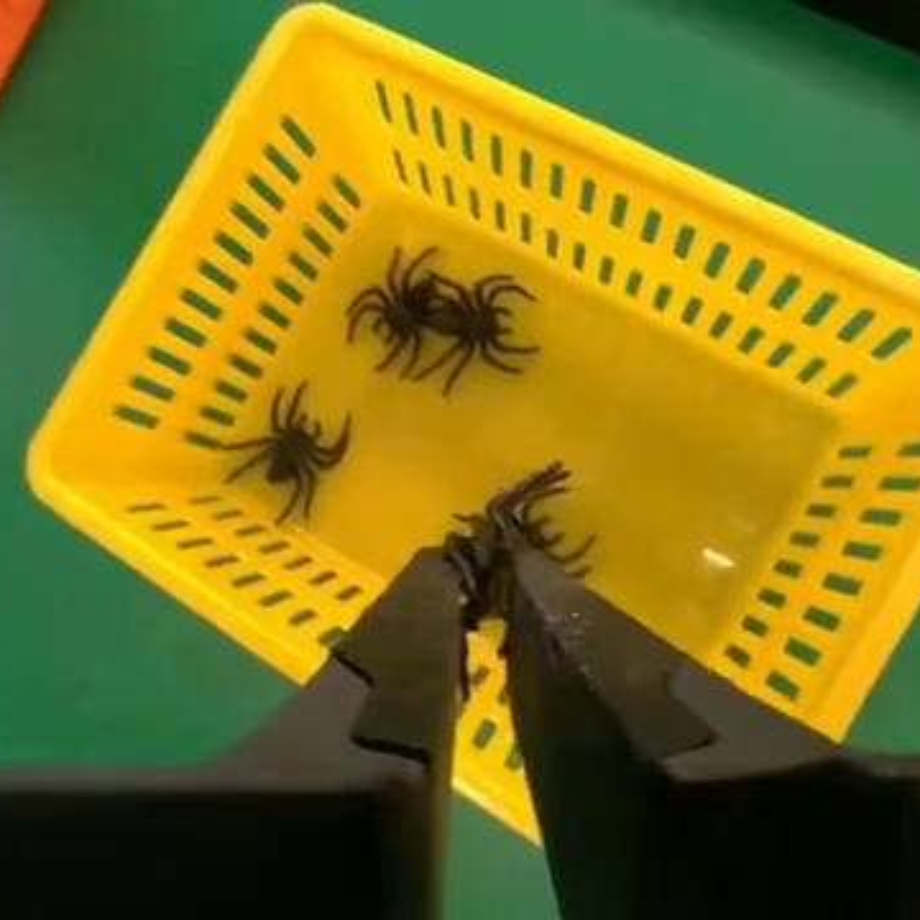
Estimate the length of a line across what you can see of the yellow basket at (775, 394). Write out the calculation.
Real span ≈ 15.2 cm
Edge pixels: (140, 261), (911, 615)
Span in the image = √((911 − 140)² + (615 − 261)²) = 848 px
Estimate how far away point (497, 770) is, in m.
0.147
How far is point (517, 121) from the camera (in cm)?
15.7
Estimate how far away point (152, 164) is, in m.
0.233
